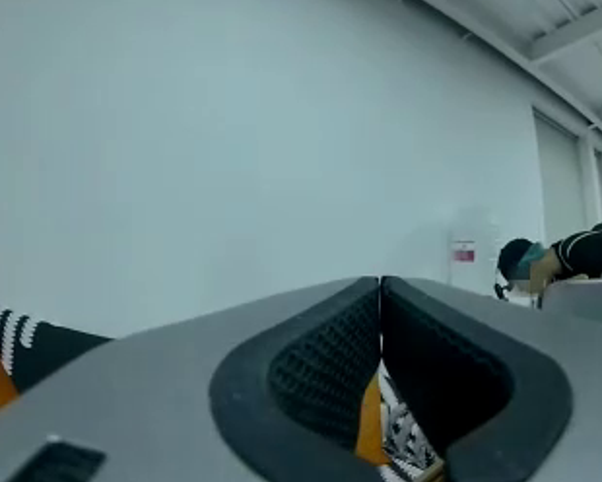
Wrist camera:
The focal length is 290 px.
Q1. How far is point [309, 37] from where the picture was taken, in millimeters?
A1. About 1344 millimeters.

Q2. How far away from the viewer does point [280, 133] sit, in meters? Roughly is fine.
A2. About 1.34 meters.

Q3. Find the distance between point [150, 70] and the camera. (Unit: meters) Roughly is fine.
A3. About 1.13 meters.

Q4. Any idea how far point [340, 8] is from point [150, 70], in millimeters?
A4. About 1138 millimeters.

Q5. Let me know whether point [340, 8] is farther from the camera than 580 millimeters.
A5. Yes.

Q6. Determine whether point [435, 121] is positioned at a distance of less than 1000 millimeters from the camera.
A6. No.

